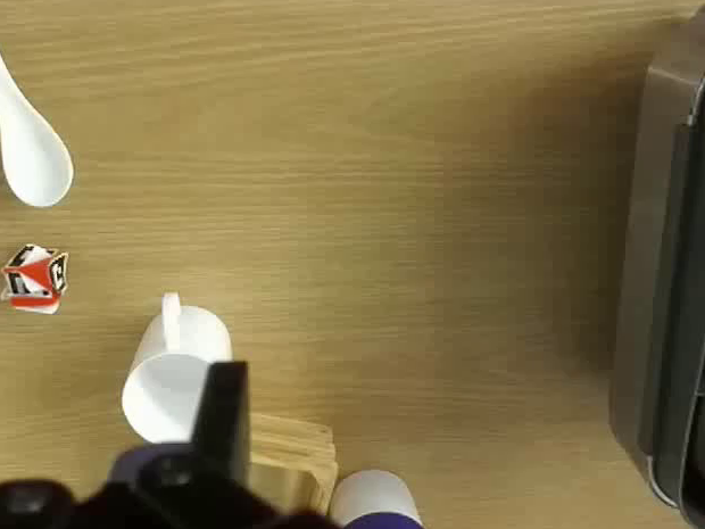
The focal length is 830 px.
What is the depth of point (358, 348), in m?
0.629
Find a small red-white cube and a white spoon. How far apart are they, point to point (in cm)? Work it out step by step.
Small red-white cube: at (35, 278), depth: about 55.5 cm
White spoon: at (23, 134), depth: about 54.2 cm
Offset across the image: about 9.3 cm
Depth offset = 55.5 - 54.2 = 1.3 cm
Straight-line distance = sqrt(offset across the image^2 + depth offset^2) = sqrt(9.3^2 + 1.3^2) = 9.4 cm
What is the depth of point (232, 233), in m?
0.586
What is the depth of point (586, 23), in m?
0.544
